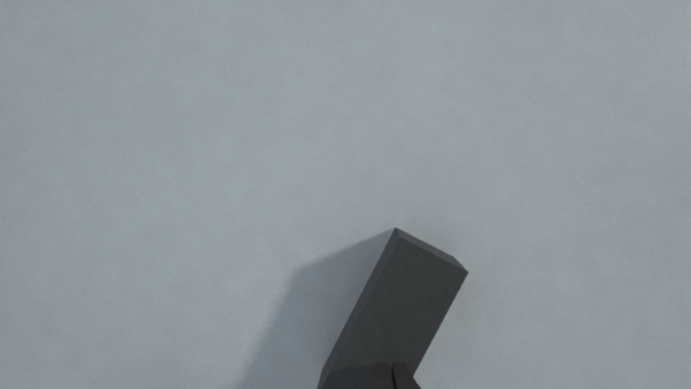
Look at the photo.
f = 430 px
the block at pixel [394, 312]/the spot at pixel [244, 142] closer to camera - The block at pixel [394, 312].
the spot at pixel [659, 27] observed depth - 0.139 meters.
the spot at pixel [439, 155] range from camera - 0.145 meters.
